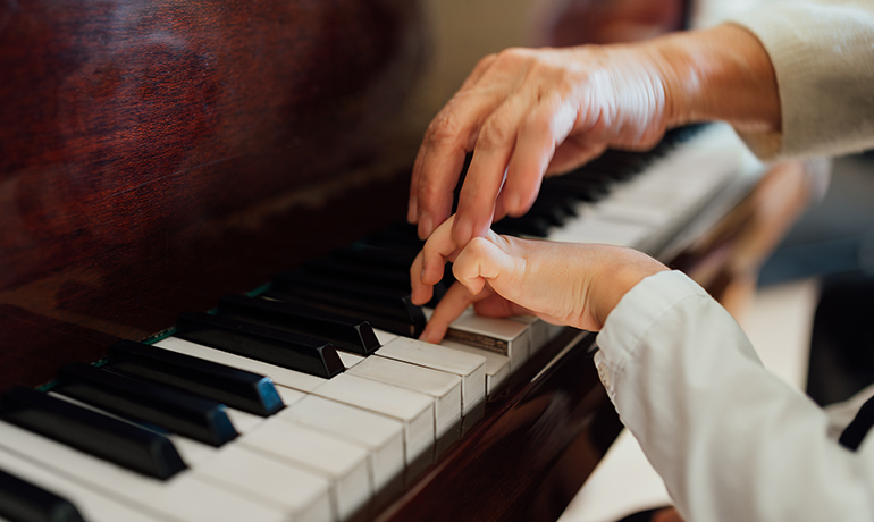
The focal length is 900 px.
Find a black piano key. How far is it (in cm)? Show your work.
Position in the image: (148, 402)
Edge pixels: (59, 375), (236, 431)
Span in pixels = √((236 - 59)² + (431 - 375)²) = 186 px
Real span ≈ 7.8 cm
Distance = focal length × real span / span in pixels = 900 × 7.8 / 186 = 37.7 cm
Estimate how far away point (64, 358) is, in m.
0.410
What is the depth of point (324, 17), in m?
0.518
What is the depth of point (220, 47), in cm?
45.1
